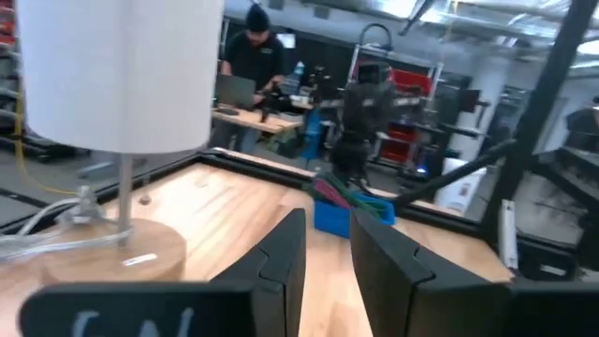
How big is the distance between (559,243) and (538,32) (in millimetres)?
4423

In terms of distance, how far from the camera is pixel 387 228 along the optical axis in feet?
0.279

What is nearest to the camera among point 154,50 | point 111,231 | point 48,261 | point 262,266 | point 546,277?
point 262,266

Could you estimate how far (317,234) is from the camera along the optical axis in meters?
0.552

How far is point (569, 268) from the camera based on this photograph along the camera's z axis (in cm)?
67.9

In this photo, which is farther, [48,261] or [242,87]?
[242,87]

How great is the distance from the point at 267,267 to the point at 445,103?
14.250ft

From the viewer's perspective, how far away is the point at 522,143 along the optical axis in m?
0.646

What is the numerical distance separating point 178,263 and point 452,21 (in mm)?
4738

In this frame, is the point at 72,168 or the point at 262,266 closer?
the point at 262,266

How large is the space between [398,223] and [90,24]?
2.122 ft

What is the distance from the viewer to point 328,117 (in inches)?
22.68

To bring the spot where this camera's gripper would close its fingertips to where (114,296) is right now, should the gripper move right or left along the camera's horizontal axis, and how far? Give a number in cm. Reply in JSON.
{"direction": "left", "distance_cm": 3.2}

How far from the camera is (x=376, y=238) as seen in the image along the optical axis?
3.12 inches

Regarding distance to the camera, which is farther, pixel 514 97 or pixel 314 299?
pixel 514 97

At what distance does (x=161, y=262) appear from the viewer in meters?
0.336

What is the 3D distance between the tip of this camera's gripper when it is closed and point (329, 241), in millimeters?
444

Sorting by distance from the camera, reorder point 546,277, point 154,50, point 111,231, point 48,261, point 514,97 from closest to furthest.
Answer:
1. point 154,50
2. point 48,261
3. point 111,231
4. point 546,277
5. point 514,97

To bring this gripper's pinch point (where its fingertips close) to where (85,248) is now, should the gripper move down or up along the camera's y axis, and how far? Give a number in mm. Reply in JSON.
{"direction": "down", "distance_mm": 64}

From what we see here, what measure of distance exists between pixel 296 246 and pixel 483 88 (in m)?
4.872

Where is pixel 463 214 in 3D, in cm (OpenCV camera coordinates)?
(41.9, 11.3, 78.1)

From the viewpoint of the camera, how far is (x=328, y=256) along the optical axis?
0.493 m

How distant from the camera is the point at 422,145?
12.674 ft

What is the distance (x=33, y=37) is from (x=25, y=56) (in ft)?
0.065

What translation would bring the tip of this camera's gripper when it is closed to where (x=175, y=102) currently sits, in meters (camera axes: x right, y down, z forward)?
(-0.118, -0.078, 0.147)

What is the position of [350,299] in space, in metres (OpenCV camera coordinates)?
(0.064, 0.170, 0.401)

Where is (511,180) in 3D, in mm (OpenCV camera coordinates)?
(465, 20, 666)
